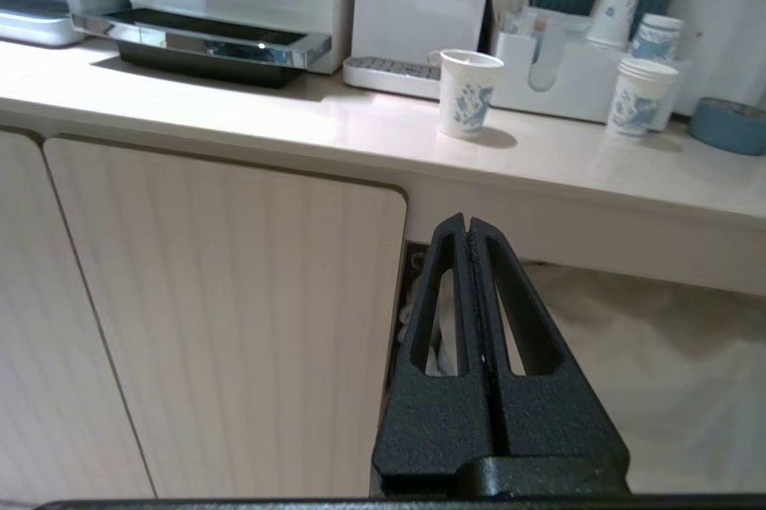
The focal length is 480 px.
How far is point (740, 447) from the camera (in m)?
0.791
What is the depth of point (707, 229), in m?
0.528
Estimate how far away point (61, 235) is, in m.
0.576
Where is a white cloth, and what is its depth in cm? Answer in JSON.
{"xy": [703, 359], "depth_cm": 77.6}
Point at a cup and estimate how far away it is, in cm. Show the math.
Location: (472, 70)
Edges: (451, 136), (468, 50)
Apparent span = sqrt((468 - 451)^2 + (136 - 50)^2) = 88 px
Actual span ≈ 10.4 cm
Depth = focal length * actual span / apparent span = 480 * 10.4 / 88 = 56.7 cm
